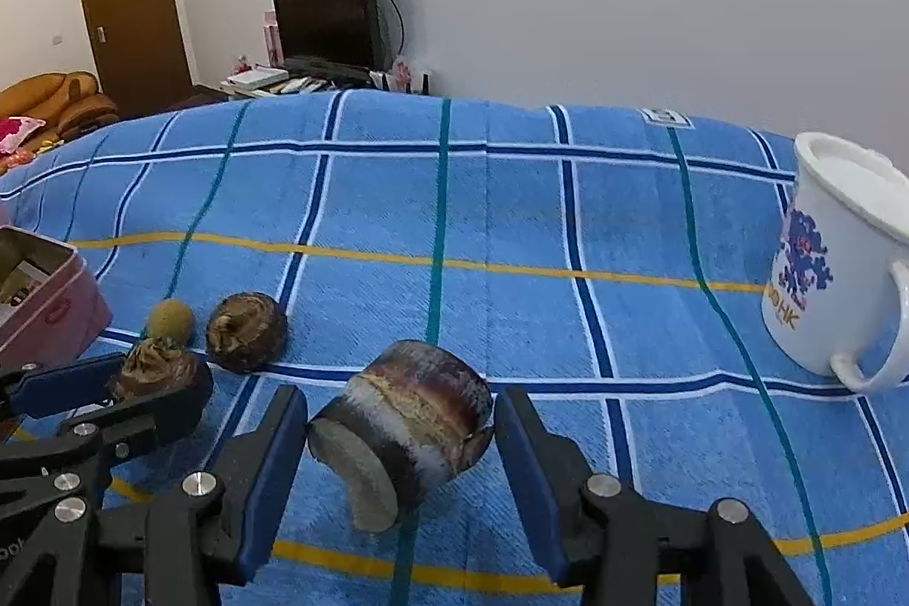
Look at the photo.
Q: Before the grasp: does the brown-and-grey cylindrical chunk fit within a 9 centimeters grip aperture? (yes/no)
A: Yes
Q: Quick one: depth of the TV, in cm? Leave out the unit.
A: 164.3
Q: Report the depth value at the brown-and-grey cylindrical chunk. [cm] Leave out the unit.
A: 10.4
